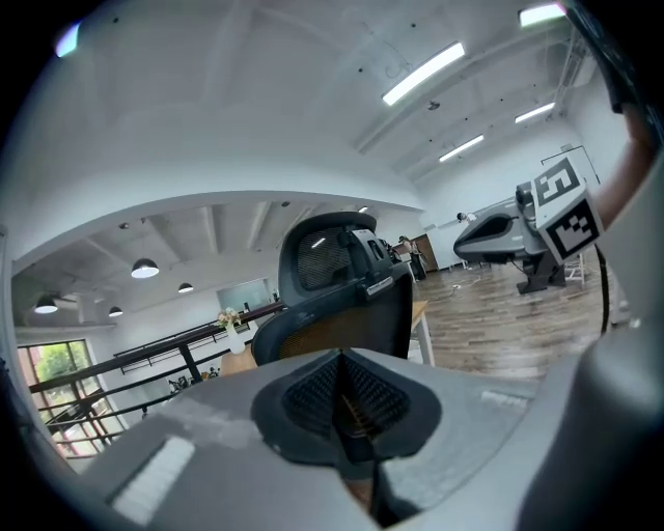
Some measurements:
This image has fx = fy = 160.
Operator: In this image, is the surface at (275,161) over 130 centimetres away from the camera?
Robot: Yes.
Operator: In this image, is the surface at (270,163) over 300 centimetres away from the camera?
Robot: No.
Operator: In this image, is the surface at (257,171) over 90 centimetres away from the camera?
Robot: Yes.
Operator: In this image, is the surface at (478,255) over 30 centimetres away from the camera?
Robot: No.
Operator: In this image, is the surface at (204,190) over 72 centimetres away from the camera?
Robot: Yes.
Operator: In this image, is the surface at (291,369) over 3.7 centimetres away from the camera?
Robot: Yes.
